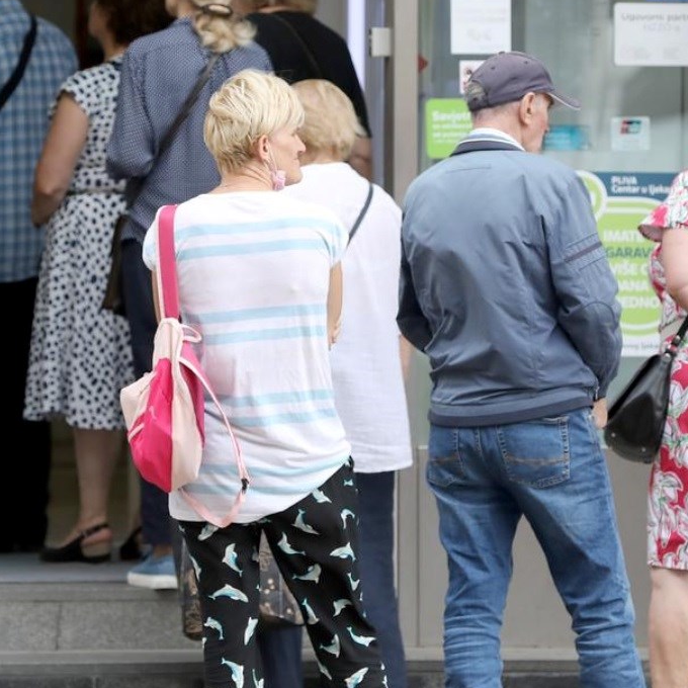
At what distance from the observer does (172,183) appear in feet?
46.6

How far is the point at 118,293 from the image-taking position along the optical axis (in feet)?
50.4

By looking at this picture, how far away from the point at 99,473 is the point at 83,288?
686 millimetres

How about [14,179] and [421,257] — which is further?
[14,179]

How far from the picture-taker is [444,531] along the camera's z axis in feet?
39.9

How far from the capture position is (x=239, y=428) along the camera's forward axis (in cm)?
1107

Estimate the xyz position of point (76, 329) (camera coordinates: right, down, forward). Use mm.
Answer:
(-826, -45, 16087)

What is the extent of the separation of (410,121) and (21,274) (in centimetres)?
231

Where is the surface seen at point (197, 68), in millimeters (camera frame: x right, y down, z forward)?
(-398, -751, 14196)

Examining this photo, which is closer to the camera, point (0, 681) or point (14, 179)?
point (0, 681)

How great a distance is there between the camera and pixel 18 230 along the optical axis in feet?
55.4

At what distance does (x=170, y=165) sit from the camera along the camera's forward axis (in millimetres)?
14215

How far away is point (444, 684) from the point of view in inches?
525

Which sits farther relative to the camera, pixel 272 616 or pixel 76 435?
pixel 76 435

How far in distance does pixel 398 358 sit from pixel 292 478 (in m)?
2.18

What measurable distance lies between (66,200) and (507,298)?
15.5 feet

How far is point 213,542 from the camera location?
11.2 metres

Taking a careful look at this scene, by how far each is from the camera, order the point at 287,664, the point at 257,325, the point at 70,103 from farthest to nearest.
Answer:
1. the point at 70,103
2. the point at 287,664
3. the point at 257,325

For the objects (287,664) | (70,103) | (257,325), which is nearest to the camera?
(257,325)

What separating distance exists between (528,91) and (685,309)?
40.0 inches

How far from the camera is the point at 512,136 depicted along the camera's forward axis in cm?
1205

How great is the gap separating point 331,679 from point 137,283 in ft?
11.3

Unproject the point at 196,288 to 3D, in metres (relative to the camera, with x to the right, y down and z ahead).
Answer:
(-0.31, -0.12, 11.06)
